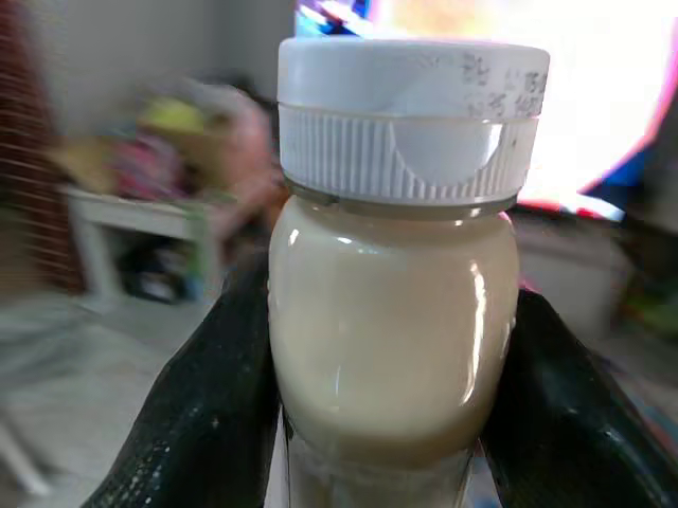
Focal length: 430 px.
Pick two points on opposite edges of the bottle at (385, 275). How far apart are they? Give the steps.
Physical size: about 3.7 cm
Opposite edges: (271, 269), (518, 282)
Size in pixels = sqrt((518 - 271)^2 + (282 - 269)^2) = 247 px
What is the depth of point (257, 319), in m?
0.065
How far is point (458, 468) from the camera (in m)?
0.067
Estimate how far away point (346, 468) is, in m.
0.063
